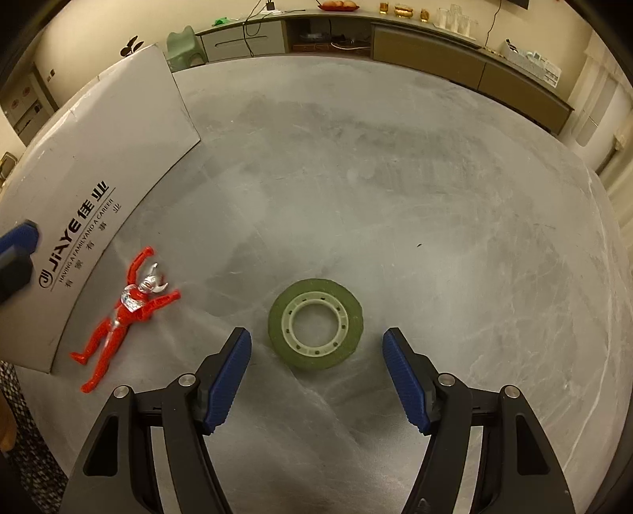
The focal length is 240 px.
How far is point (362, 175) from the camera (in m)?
0.167
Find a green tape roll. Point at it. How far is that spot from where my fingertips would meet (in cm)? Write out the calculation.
Where the fingertips would meet: pixel (318, 335), depth ≈ 12.9 cm
Green tape roll: pixel (311, 291), depth ≈ 12.6 cm
Forward = object depth - fingertip depth = 12.6 - 12.9 = -0.3 cm
Right of the fingertips ≈ -0.4 cm
Down from the fingertips ≈ -2.4 cm
Distance = √(forward² + right² + down²) = √((-0.3)² + (-0.4)² + (-2.4)²) = 2.5 cm
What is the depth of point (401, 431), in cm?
10.0
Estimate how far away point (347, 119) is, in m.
0.198
